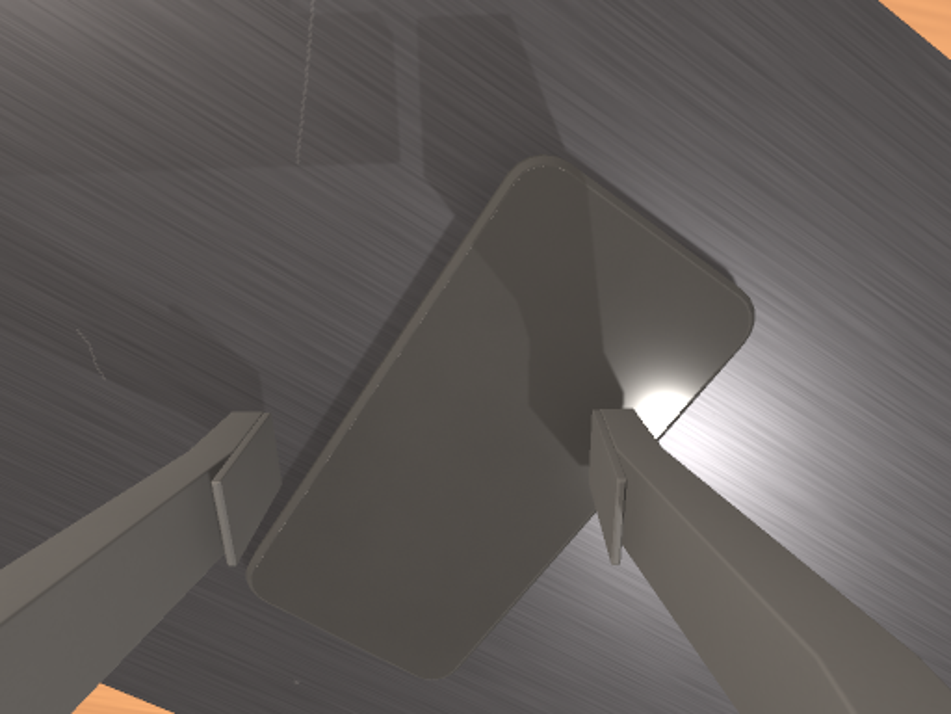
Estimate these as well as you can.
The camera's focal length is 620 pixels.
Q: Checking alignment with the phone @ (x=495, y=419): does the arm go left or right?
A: Right.
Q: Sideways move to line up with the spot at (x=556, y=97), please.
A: Right: 2.8 cm.
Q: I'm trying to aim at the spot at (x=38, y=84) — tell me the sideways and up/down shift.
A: Left: 8.5 cm, up: 8.4 cm.
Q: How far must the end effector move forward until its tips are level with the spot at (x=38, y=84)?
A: 1.0 cm.
